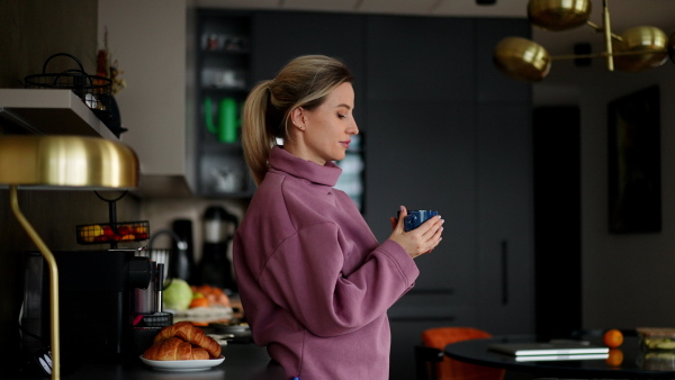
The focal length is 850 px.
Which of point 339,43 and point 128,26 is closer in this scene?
point 128,26

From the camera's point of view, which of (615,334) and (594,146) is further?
(594,146)

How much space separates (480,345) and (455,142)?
1.82m

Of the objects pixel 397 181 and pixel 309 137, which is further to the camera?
pixel 397 181

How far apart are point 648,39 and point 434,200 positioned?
209 cm

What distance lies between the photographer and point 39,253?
5.65ft

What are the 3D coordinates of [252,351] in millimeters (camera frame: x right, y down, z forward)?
(-202, 384, 2027)

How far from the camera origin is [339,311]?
5.02 ft

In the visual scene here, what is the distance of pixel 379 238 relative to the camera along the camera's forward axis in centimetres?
471

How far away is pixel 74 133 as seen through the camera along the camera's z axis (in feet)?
6.11

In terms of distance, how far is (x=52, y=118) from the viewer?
5.28 feet

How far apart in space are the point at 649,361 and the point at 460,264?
78.7 inches

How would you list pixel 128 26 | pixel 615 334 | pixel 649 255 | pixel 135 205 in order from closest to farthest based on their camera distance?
pixel 615 334 < pixel 128 26 < pixel 135 205 < pixel 649 255

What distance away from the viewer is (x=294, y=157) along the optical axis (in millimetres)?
1680

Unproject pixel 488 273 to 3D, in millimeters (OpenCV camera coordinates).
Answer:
(856, 474, 4816)

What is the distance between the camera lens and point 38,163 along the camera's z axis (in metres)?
0.99

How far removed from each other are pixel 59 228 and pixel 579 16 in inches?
67.2

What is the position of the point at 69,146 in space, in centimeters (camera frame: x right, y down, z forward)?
(-32, -5, 101)

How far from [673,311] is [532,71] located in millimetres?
2981

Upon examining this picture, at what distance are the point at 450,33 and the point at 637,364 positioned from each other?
101 inches

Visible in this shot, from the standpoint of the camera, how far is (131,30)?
12.5 feet

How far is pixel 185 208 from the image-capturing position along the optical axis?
5.05m

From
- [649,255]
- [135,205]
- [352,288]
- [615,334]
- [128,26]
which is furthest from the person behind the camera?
[649,255]
